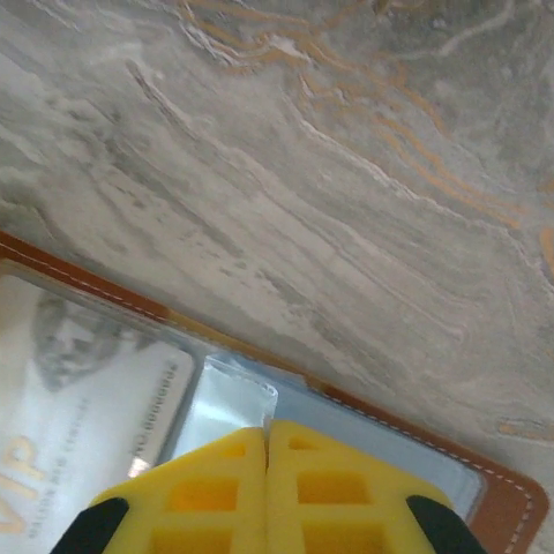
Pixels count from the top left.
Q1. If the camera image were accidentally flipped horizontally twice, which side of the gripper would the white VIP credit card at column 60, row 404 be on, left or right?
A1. left

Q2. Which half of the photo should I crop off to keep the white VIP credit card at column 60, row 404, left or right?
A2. right

